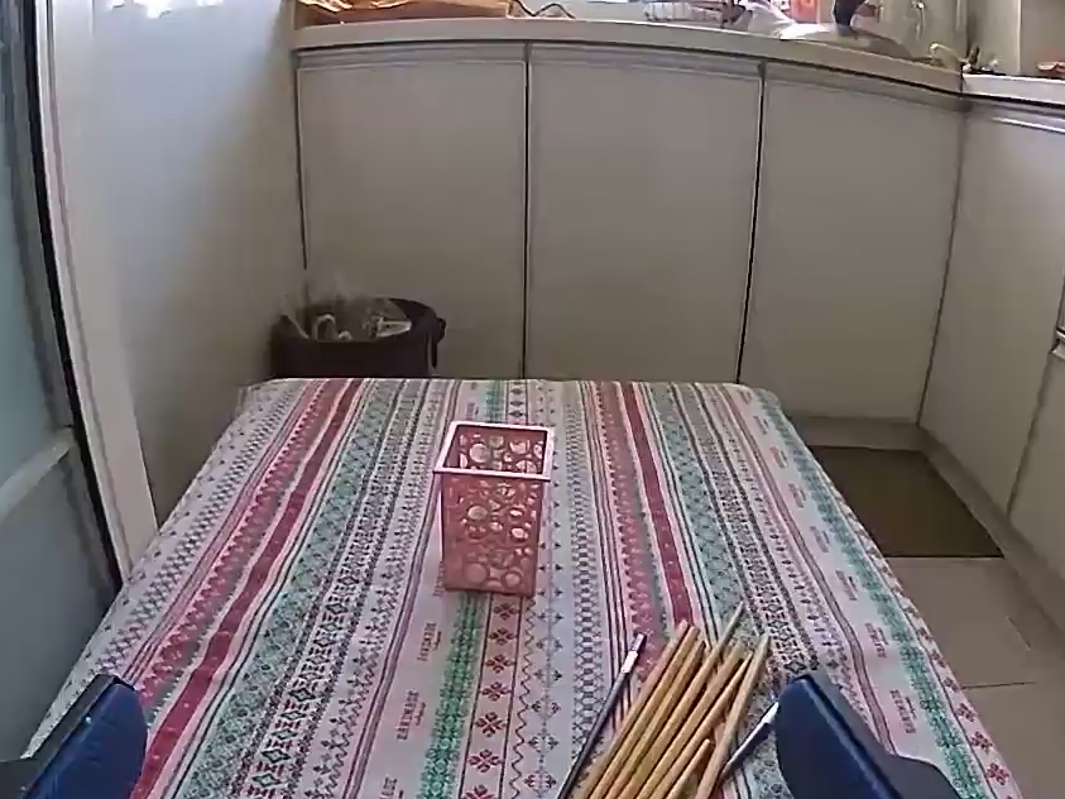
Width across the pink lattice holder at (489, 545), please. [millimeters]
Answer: That'd be about 70 millimeters.
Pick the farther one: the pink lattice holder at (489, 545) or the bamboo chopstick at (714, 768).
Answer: My answer is the pink lattice holder.
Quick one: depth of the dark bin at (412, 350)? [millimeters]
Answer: 1172 millimeters from the camera.
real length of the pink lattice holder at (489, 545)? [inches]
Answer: Maybe 4.8 inches.
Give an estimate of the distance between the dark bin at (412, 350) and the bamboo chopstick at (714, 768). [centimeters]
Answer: It's about 88.3 centimeters.
